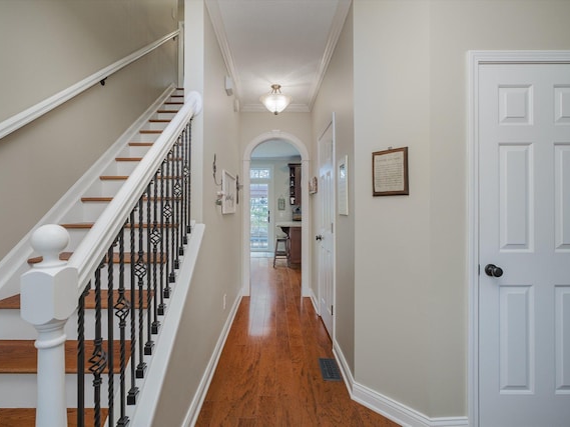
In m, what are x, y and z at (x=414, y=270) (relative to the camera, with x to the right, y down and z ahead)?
(0.75, 0.33, 1.67)

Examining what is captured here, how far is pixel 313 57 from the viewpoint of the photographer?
9.41 feet

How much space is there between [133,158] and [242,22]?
4.85 ft

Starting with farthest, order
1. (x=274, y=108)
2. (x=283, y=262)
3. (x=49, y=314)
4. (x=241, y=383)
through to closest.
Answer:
(x=283, y=262) → (x=274, y=108) → (x=241, y=383) → (x=49, y=314)

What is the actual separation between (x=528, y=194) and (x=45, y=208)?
2.91m

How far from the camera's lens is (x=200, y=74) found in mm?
1927

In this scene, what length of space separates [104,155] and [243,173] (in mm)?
1945

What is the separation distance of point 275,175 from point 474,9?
24.1 ft

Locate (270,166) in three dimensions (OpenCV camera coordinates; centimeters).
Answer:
(-45, -148, 886)

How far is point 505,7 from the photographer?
1.62 metres

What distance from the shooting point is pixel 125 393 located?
106 centimetres

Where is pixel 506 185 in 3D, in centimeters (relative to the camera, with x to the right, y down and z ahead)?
(123, -16, 162)

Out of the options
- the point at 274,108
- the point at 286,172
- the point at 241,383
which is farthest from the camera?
the point at 286,172

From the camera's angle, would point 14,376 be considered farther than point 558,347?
No

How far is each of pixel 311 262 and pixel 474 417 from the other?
2625mm

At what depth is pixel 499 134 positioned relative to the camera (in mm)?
1609

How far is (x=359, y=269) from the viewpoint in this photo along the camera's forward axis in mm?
1898

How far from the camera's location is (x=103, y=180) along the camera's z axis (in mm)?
2231

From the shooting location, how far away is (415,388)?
5.42 feet

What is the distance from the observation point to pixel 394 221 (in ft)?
5.73

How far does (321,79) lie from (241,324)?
2.86 m

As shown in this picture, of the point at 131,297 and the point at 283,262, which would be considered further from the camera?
the point at 283,262
